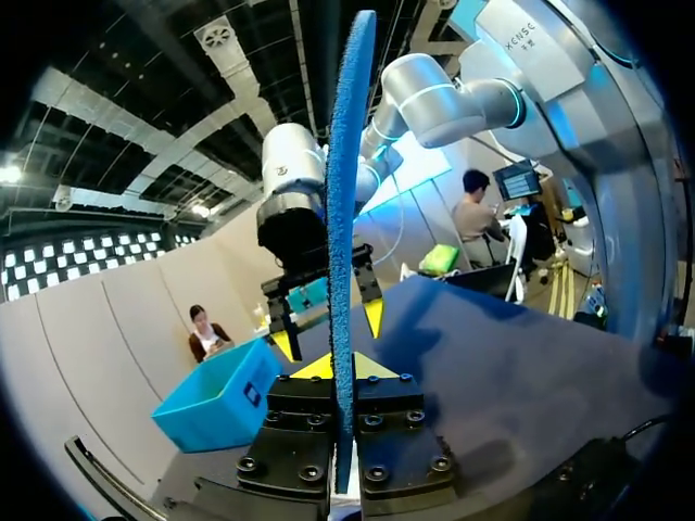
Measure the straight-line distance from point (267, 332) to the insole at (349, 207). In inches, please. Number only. 75.4
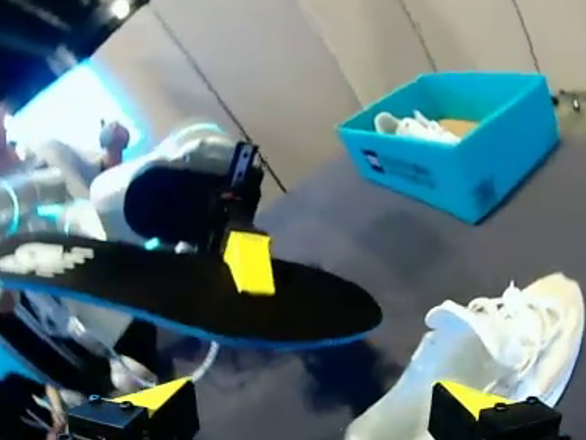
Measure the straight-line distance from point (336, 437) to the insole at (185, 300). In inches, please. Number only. 11.2
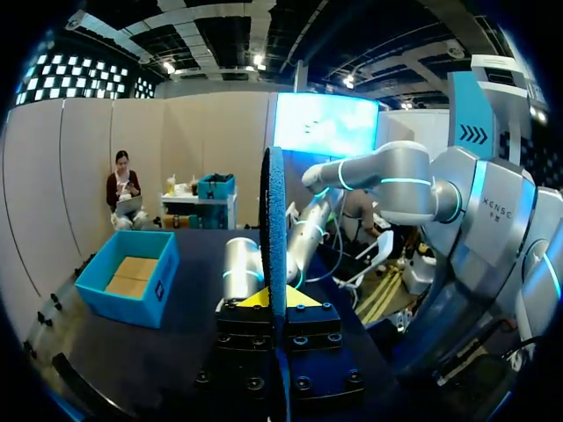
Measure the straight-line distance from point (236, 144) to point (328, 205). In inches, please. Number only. 72.1
